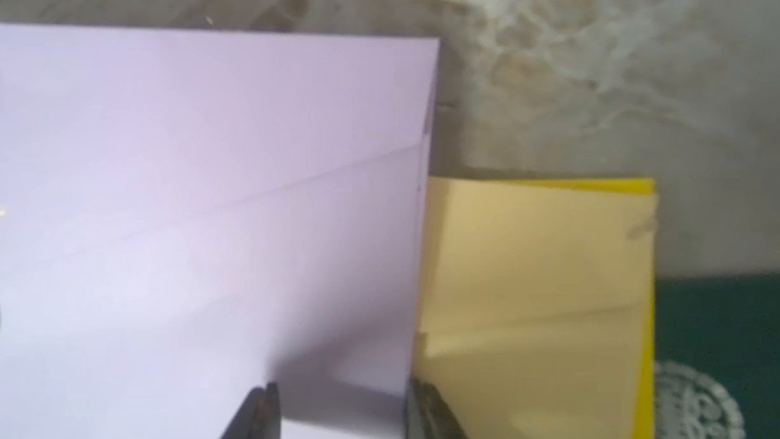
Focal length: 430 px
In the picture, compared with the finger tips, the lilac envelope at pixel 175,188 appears higher.
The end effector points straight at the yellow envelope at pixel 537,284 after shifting 3.6 centimeters right and 3.3 centimeters up.
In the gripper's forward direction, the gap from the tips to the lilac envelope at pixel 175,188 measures 1.8 centimeters.
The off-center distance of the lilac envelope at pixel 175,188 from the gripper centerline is 3.7 centimeters left.
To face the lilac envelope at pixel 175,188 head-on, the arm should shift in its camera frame up.
